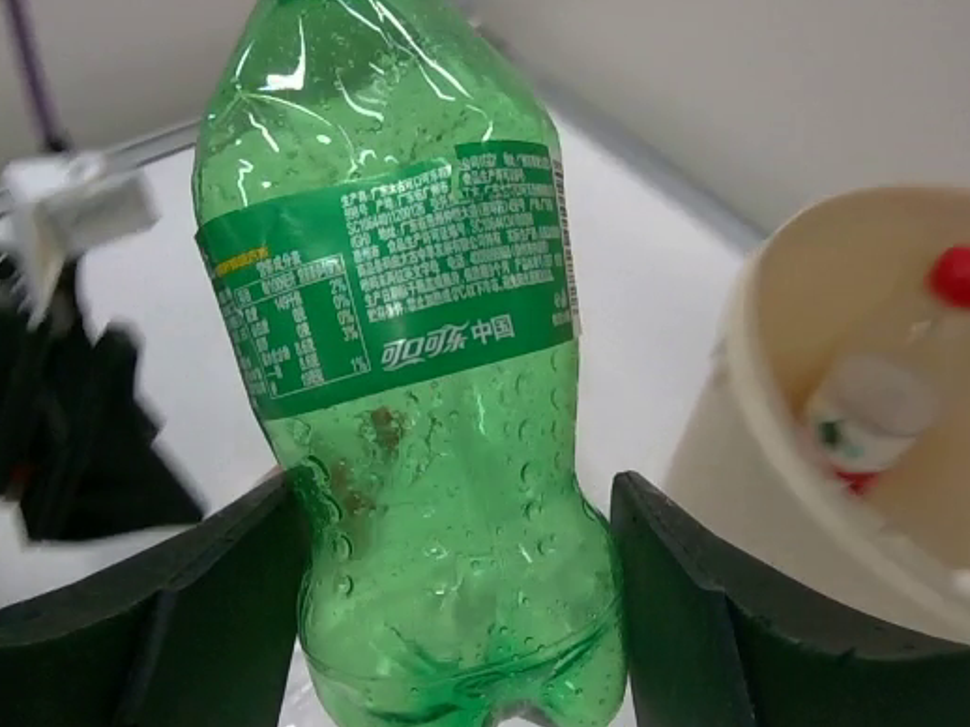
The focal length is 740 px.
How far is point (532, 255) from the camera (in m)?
0.114
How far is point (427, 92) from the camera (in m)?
0.109
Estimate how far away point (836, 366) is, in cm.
41.7
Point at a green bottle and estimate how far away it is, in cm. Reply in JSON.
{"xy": [381, 208], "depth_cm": 10.6}
